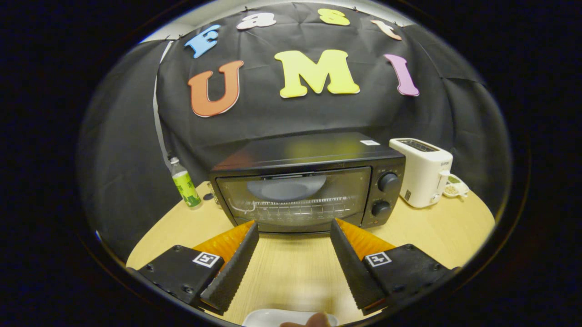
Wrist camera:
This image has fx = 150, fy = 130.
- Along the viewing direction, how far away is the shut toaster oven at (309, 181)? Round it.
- About 20 cm from the camera.
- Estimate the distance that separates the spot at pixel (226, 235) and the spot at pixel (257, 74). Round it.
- They're about 68 cm apart.
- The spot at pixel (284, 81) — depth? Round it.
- Roughly 52 cm.
